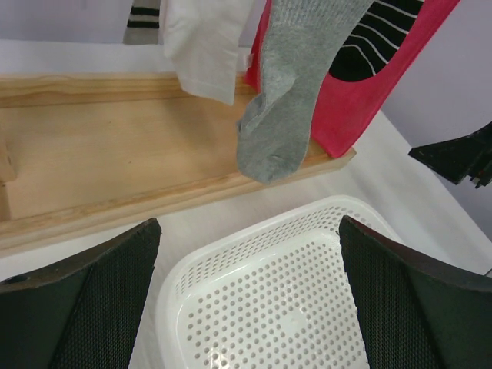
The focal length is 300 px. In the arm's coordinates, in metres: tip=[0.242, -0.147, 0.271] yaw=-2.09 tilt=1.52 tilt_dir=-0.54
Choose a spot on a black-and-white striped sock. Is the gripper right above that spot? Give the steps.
Black-and-white striped sock: pixel (142, 26)
Going straight down, the gripper lands at: (172, 325)
Error right in the image: about -0.118 m
Error up in the image: about 0.374 m
Image right, in the arm's axes = (cos(yaw), sin(yaw)) = (cos(-2.09), sin(-2.09)) = (-0.496, -0.868)
Image up, in the arm's axes = (-sin(yaw), cos(yaw)) = (0.868, -0.496)
Move = error right * image right + error up * image up = -0.118 * (-0.496, -0.868) + 0.374 * (0.868, -0.496) = (0.383, -0.083) m
Goal = tip + move = (0.242, -0.147) + (0.383, -0.083) = (0.625, -0.230) m
Distance to move = sqrt(0.383^2 + (-0.083)^2) = 0.392 m
Lined up (within 0.02 m)? 0.392 >= 0.02, so no
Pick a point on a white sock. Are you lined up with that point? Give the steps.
White sock: pixel (202, 28)
Going straight down, the gripper lands at: (172, 325)
Error right in the image: about -0.037 m, ignoring height (the point only appears right of the landing spot because of the viewpoint)
Error up in the image: about 0.236 m
Image right, in the arm's axes = (cos(yaw), sin(yaw)) = (cos(-2.09), sin(-2.09)) = (-0.496, -0.868)
Image up, in the arm's axes = (-sin(yaw), cos(yaw)) = (0.868, -0.496)
Move = error right * image right + error up * image up = -0.037 * (-0.496, -0.868) + 0.236 * (0.868, -0.496) = (0.223, -0.085) m
Goal = tip + move = (0.242, -0.147) + (0.223, -0.085) = (0.465, -0.232) m
Distance to move = sqrt(0.223^2 + (-0.085)^2) = 0.239 m
Lined up (within 0.02 m)? 0.239 >= 0.02, so no
